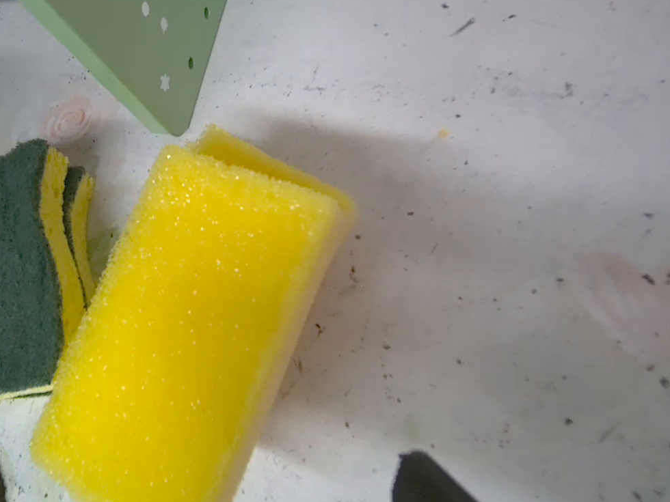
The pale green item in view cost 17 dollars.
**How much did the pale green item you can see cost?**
The pale green item cost 17 dollars.

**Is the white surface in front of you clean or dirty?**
It is dirty, with dark specks scattered across it.

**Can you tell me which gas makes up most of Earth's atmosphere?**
Nitrogen makes up most of Earth's atmosphere.

**Determine whether the surface at [314, 82] is positioned at a distance of less than 0.1 metres from the camera.**
Nope

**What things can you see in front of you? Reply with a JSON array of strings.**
["yellow sponge", "dark green and yellow scouring pads", "light green object with star-shaped holes", "white surface"]

**Checking: how far is the surface at [59, 496] from my camera right now? Tell me briefly.**
Maybe 0.201 metres.

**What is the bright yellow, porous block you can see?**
A sponge

